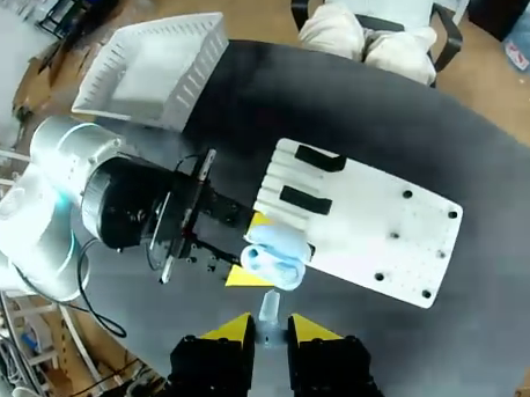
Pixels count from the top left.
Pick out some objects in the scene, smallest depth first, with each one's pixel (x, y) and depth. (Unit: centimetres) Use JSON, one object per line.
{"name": "white plastic board", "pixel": [383, 233], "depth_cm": 31.4}
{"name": "white plastic basket", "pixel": [155, 73], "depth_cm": 40.4}

